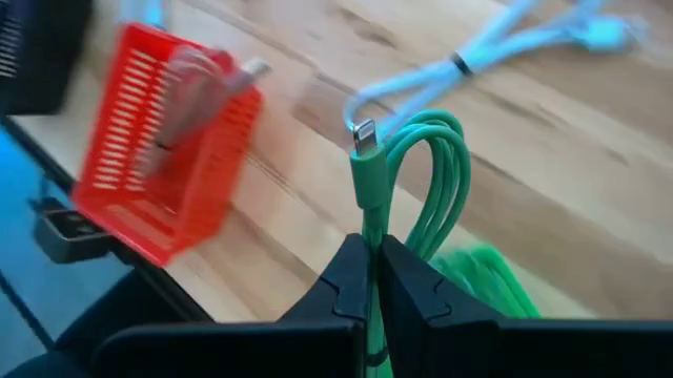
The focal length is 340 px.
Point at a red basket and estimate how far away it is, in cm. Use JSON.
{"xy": [162, 211], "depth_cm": 29.9}
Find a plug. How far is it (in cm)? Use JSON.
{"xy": [608, 35], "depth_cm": 18.4}
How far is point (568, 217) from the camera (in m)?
0.200
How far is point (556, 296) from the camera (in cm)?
20.3
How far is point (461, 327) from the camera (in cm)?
4.5
